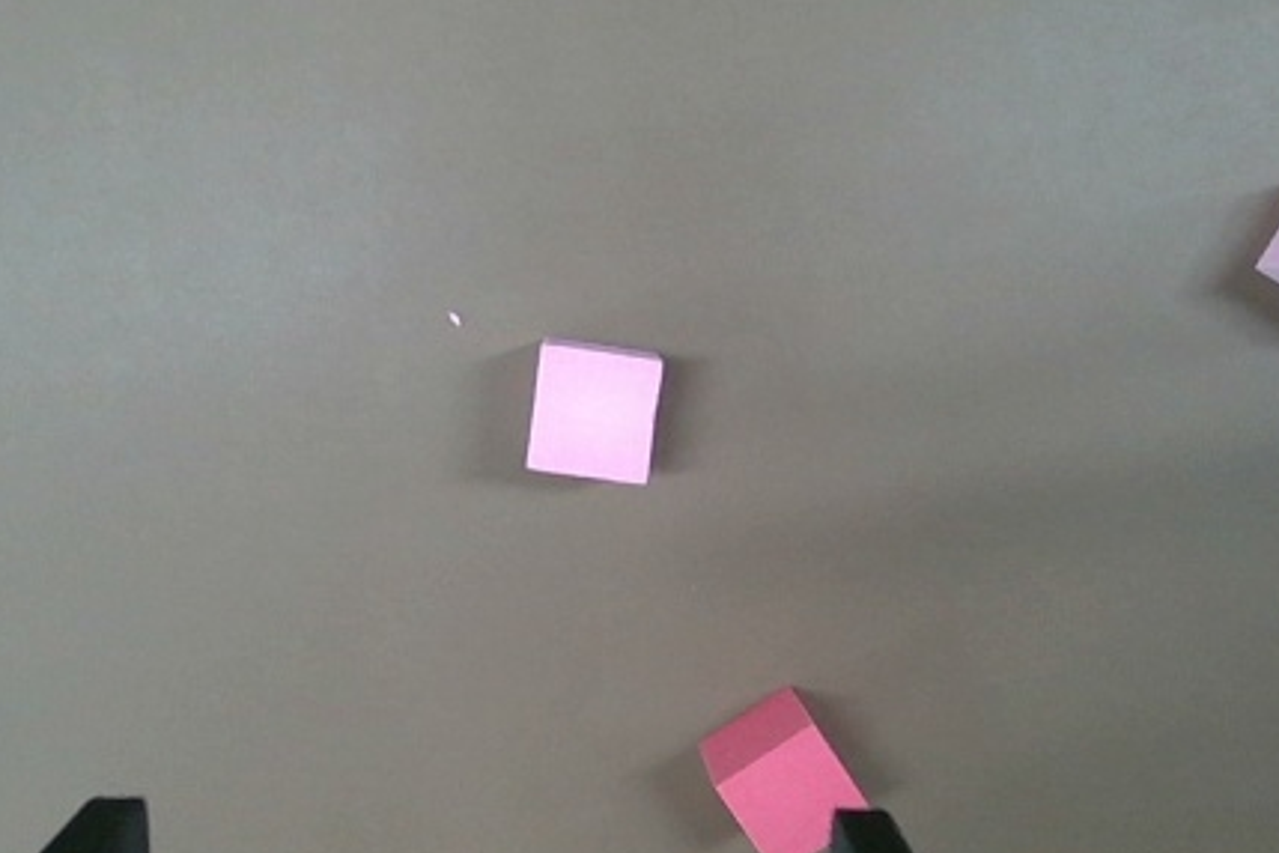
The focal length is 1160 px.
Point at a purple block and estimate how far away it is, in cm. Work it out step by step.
Position in the image: (597, 395)
Edges: (586, 475), (602, 348)
Size in pixels = sqrt((602 - 586)^2 + (475 - 348)^2) = 128 px
True size ≈ 6.3 cm
Distance from the camera = focal length * true size / size in pixels = 1160 * 6.3 / 128 = 57.1 cm
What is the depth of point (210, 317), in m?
0.618
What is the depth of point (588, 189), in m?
0.611
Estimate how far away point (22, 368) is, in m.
0.621
